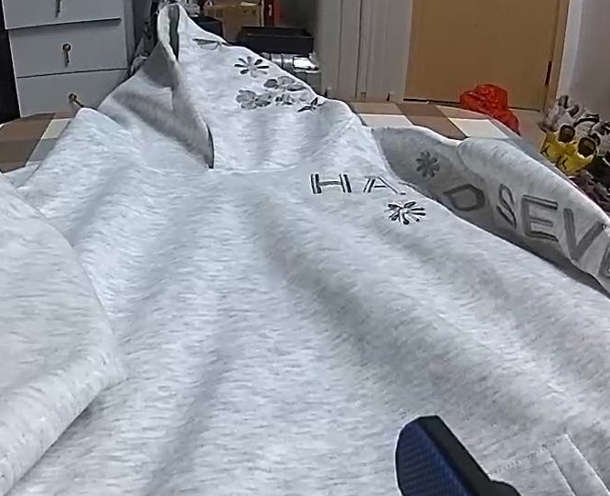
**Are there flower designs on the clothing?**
Yes, there are several flower designs on it.

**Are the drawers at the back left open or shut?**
The drawers are shut.

**Please report the distance between the lens and the spot at pixel (604,106). I need it in millimeters. Digits only.**
1794

**The grey hoodie at pixel (230,333) further away than the spot at pixel (81,128)? (Y/N)**
N.

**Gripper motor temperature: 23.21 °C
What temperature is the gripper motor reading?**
23.21 °C

**Which lies at the greater depth: the spot at pixel (512,475) or the spot at pixel (106,152)?**
spot at pixel (106,152)

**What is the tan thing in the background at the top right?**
A wooden door

